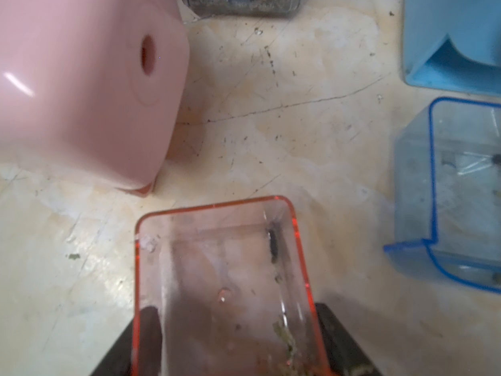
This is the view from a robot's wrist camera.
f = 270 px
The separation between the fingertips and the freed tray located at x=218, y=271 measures 2.0 cm.
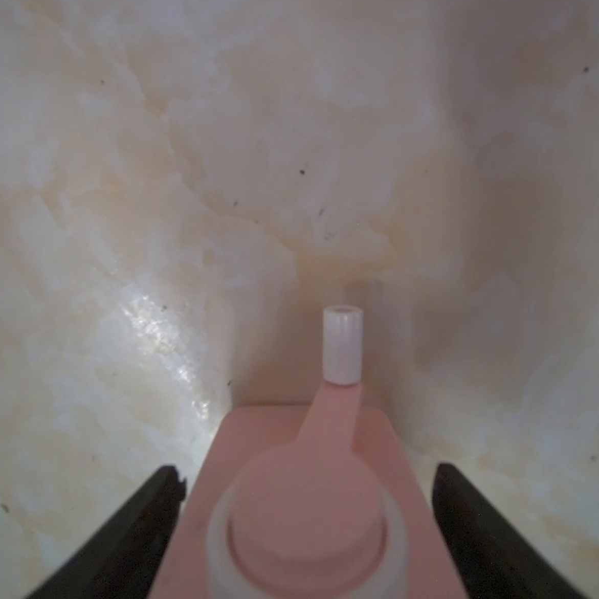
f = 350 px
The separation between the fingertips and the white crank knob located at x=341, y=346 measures 3.7 cm.
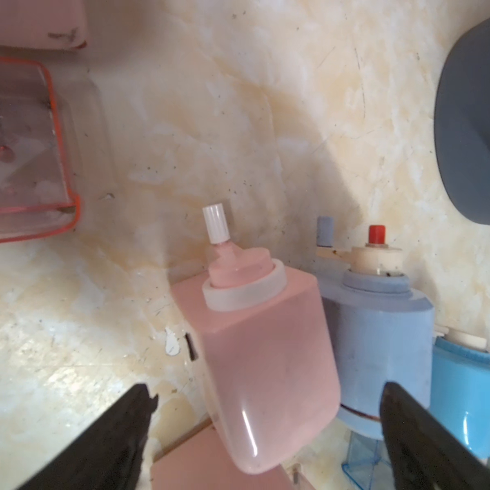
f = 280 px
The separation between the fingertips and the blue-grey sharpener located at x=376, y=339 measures 5.9 cm.
